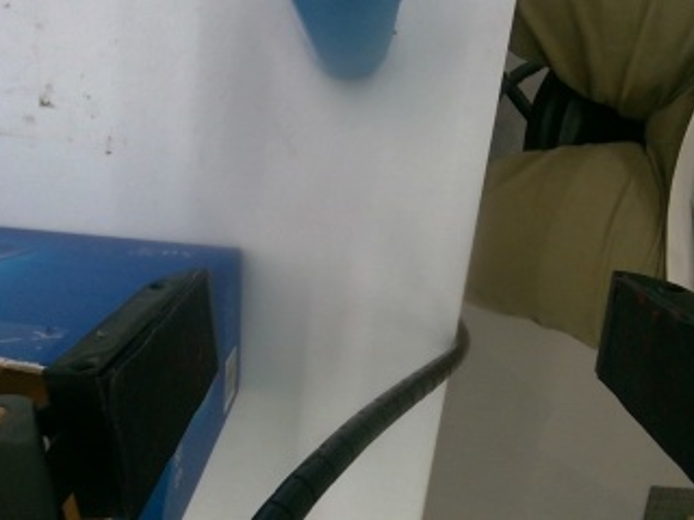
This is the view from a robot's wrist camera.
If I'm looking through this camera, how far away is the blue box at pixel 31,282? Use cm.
~20.1 centimeters.
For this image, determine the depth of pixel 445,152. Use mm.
~283 millimeters.
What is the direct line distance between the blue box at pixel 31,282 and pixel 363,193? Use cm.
~17.5 centimeters.
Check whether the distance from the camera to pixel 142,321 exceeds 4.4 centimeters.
Yep.
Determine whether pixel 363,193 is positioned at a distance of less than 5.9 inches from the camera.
Nope.
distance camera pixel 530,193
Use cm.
~41.8 centimeters.
